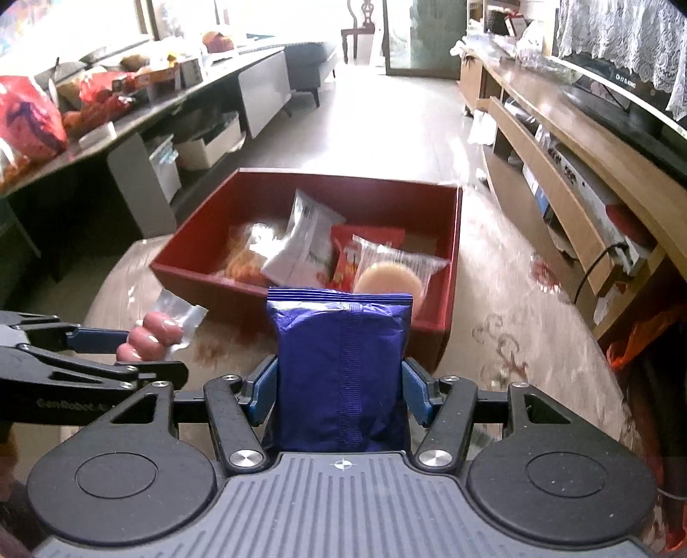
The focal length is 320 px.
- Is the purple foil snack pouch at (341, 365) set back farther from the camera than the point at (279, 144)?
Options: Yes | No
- No
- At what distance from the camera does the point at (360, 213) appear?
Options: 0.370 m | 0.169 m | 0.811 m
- 0.370 m
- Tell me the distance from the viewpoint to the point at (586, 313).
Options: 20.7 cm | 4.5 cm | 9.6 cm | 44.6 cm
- 44.6 cm
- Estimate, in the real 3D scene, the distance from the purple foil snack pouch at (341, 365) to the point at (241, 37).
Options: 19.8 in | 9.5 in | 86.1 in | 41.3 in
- 86.1 in
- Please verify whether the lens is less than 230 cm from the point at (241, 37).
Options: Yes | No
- Yes
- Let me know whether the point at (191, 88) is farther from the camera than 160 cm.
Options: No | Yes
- No
